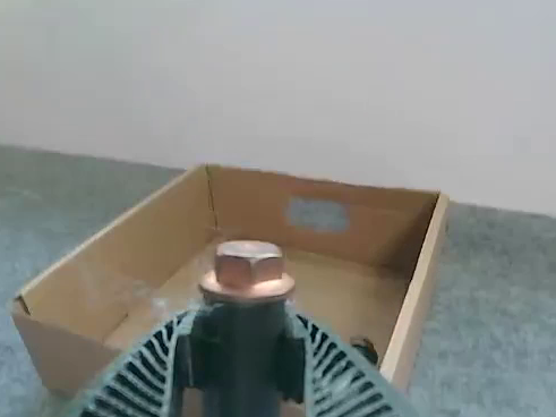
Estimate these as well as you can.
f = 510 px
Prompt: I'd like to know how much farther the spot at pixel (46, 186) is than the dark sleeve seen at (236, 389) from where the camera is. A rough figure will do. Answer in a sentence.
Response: Behind the dark sleeve seen at (236, 389), at a greater camera distance, sits the spot at pixel (46, 186), by 44 cm.

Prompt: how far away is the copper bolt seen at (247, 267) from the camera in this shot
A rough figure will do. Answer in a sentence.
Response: The copper bolt seen at (247, 267) lies at roughly 11 cm from the camera.

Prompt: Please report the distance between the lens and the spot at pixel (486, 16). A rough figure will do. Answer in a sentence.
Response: The distance from the camera to the spot at pixel (486, 16) is 38 cm.

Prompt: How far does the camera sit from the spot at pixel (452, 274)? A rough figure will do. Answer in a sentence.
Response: Looking through the camera, the spot at pixel (452, 274) is about 36 cm away.

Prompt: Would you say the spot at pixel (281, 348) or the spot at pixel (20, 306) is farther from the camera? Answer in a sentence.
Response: In this photo, of the spot at pixel (281, 348) and the spot at pixel (20, 306), the more distant one is the spot at pixel (20, 306).

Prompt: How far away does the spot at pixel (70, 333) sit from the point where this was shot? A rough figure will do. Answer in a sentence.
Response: The range from the camera to the spot at pixel (70, 333) is 24 cm.

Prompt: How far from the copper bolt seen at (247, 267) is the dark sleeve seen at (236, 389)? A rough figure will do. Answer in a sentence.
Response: Measured in 3D, the distance from the dark sleeve seen at (236, 389) to the copper bolt seen at (247, 267) is 3 cm.

